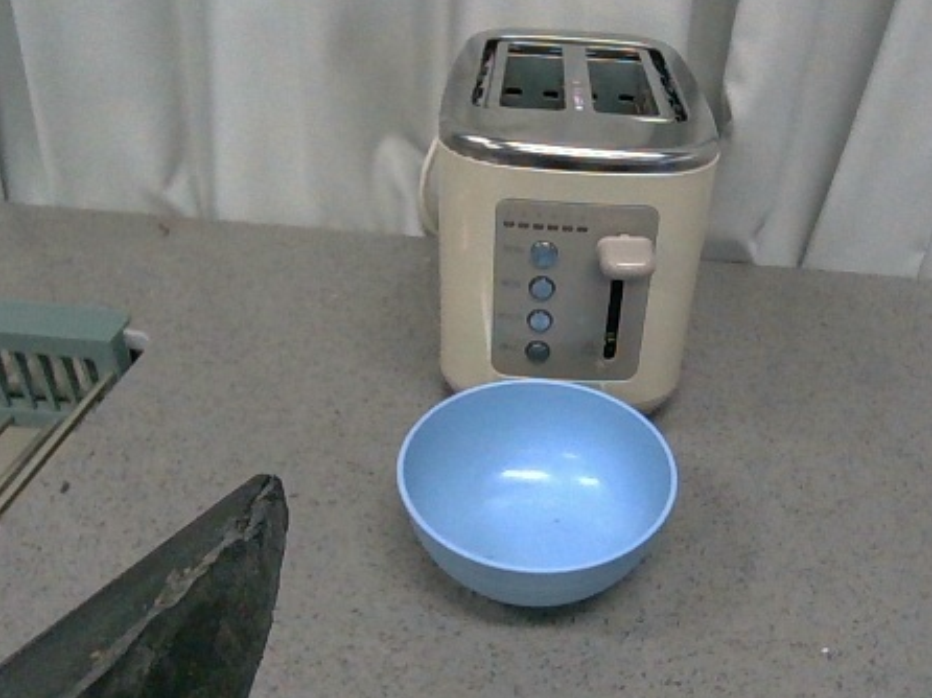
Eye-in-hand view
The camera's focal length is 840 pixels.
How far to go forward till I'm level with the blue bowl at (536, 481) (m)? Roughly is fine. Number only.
0.29
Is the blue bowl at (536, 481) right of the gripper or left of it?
left
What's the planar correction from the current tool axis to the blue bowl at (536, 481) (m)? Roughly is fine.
0.02 to the left, 0.23 down
